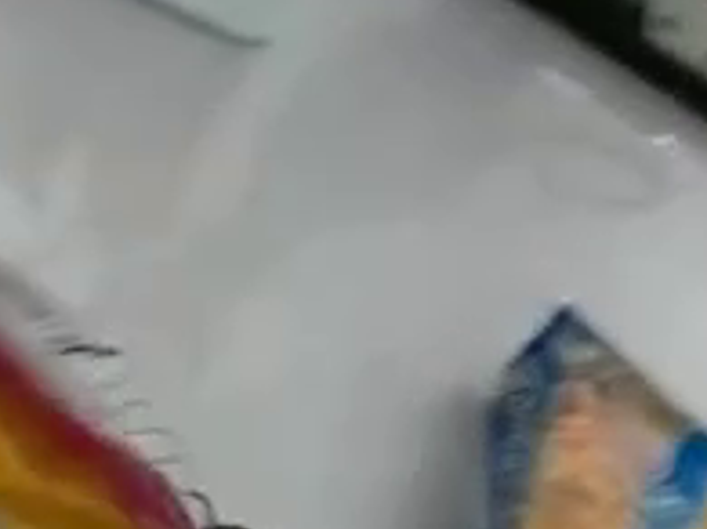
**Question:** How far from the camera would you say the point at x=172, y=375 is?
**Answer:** It's 12.1 inches away.

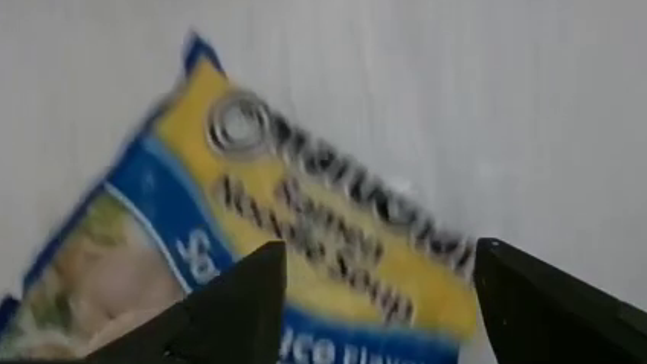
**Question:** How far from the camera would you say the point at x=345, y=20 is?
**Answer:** It's 7.5 inches away.

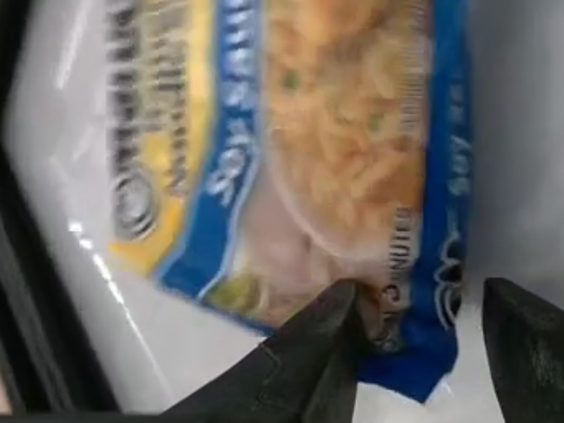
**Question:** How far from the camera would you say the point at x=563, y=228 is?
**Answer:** It's 3.8 inches away.

